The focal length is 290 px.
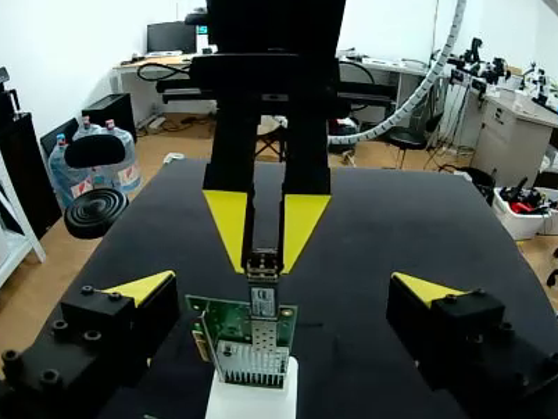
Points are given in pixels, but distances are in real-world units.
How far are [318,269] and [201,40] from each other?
2953 mm

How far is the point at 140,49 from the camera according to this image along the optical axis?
2.535 metres

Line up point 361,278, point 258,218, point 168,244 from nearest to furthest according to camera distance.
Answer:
point 361,278 → point 168,244 → point 258,218

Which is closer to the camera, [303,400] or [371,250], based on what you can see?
[303,400]

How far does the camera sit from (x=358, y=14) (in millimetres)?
2252

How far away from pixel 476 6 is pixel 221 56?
329.0 cm

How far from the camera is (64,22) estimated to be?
1.449m

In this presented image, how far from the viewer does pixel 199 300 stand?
0.163m

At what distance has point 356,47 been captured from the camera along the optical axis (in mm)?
2439

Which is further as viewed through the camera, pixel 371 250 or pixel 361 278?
pixel 371 250

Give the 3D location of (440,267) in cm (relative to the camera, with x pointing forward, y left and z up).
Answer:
(37.0, -23.0, -9.0)

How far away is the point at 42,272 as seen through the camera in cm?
117.8

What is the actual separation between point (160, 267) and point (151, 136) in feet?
8.682

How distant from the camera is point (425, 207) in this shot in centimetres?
48.5

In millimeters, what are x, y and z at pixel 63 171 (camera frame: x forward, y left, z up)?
(1473, 1369, 191)

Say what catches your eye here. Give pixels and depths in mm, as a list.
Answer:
- optical module [261,264]: 134 mm
- network port [264,336]: 170 mm

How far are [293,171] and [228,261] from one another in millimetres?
274

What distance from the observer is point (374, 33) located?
2.339 metres
